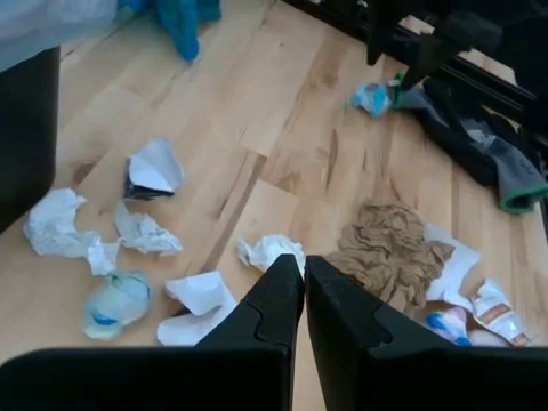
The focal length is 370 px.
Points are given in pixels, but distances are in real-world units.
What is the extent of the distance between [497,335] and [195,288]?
26.4 centimetres

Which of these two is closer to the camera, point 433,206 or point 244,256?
point 244,256

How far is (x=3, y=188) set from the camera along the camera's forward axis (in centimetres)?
23.6

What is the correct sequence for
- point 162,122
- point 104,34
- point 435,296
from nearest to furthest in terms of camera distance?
point 435,296 < point 162,122 < point 104,34

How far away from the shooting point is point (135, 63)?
402 mm

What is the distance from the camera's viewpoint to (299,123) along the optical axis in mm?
438

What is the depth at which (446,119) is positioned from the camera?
1.716ft

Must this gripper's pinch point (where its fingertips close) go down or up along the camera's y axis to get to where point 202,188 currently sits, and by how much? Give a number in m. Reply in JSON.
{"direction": "up", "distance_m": 0.036}

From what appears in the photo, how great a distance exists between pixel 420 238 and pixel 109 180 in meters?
0.288

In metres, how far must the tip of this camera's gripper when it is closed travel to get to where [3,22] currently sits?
0.132

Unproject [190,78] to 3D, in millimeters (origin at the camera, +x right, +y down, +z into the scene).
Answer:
(-95, -144, 419)

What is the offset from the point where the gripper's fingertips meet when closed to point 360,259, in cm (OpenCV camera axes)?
(6.8, 2.8, 22.1)

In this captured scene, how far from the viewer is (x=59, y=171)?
304 millimetres

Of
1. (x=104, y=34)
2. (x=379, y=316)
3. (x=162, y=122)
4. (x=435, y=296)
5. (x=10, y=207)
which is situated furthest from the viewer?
(x=104, y=34)

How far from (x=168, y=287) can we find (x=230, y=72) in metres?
0.290

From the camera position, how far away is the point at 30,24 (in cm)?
13.1

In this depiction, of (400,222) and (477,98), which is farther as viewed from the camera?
(477,98)

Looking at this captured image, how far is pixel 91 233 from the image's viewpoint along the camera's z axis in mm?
260

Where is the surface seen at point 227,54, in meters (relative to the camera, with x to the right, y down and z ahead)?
(-0.058, -0.190, 0.466)

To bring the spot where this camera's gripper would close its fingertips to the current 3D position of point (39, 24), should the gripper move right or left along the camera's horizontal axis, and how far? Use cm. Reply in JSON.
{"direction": "left", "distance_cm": 9.4}

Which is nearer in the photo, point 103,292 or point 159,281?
point 103,292

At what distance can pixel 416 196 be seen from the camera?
17.15 inches

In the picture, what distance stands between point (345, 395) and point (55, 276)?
25.4 cm

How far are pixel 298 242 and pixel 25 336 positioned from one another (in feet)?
0.718

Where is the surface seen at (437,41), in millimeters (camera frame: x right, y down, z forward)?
(166, -166, 377)

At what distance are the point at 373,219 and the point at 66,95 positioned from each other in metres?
0.322

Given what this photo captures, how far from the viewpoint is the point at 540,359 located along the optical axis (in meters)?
0.035
